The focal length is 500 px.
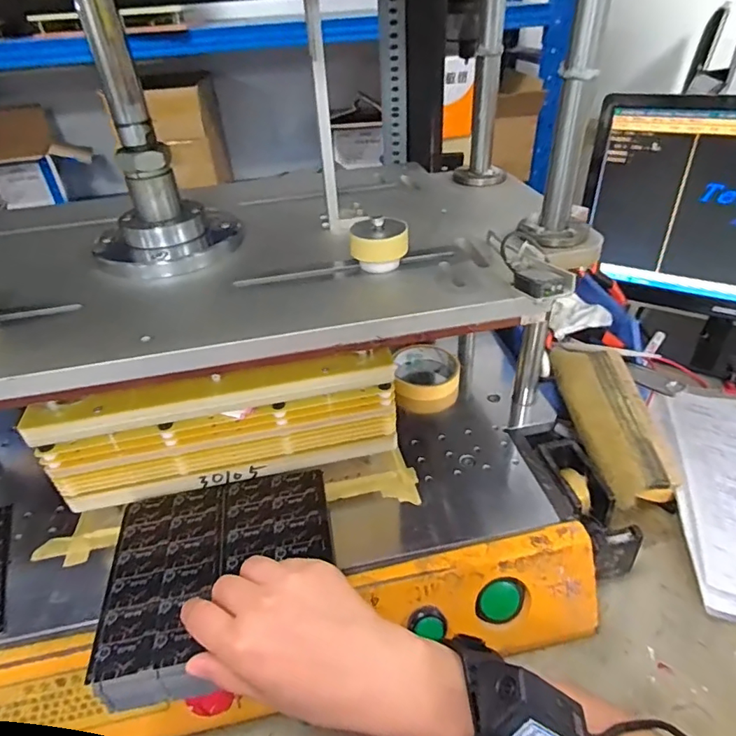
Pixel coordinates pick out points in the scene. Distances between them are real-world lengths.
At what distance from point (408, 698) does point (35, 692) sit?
297 mm

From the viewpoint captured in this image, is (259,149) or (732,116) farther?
(259,149)

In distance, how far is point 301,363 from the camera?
420 mm

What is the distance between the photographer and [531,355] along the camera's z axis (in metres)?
0.530

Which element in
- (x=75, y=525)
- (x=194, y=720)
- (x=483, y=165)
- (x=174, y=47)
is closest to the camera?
(x=194, y=720)

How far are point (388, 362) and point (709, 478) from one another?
39.6 centimetres

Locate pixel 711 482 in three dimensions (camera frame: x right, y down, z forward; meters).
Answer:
(0.372, 0.124, 0.546)

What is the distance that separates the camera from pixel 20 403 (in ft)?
1.115

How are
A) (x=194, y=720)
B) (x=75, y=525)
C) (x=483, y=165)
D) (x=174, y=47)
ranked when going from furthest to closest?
1. (x=174, y=47)
2. (x=483, y=165)
3. (x=75, y=525)
4. (x=194, y=720)

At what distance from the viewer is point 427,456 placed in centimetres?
52.9

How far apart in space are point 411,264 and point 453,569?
0.846 ft

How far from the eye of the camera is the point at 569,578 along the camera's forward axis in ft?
1.405

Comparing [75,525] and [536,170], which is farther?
[536,170]

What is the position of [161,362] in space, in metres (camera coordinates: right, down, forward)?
(-0.140, -0.004, 0.341)

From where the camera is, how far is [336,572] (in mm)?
305

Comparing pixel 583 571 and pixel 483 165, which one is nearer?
pixel 583 571

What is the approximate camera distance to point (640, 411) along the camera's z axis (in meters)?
0.566

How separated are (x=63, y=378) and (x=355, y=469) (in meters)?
0.268

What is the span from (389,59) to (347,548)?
0.603 m

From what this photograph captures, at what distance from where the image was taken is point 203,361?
0.351m

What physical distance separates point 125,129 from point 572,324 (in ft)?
1.786

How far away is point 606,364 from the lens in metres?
0.600

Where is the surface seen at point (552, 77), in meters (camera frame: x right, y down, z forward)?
(0.542, -0.854, 1.480)
